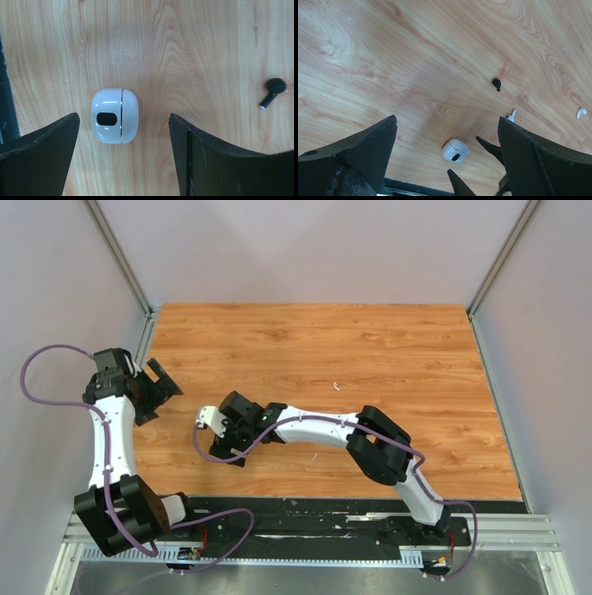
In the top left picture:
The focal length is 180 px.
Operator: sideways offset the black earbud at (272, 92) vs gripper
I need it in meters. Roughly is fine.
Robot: Right 0.14 m
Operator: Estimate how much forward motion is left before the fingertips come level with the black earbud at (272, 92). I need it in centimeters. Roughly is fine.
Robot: About 3 cm
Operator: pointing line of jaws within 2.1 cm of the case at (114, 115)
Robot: Yes
